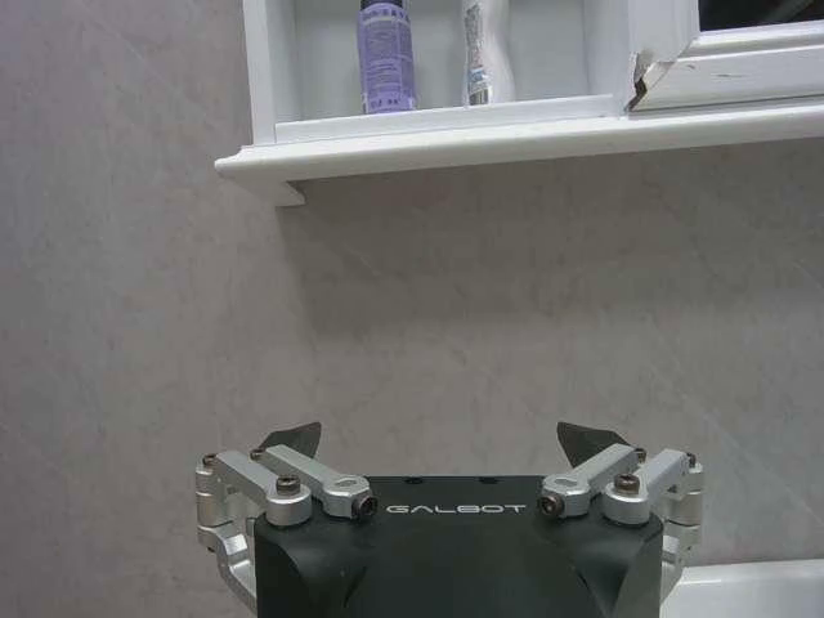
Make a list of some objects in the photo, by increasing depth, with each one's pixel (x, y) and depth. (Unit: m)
1. purple bottle: [384, 26], 0.395 m
2. white bottle: [488, 74], 0.419 m
3. white wall cabinet: [594, 76], 0.446 m

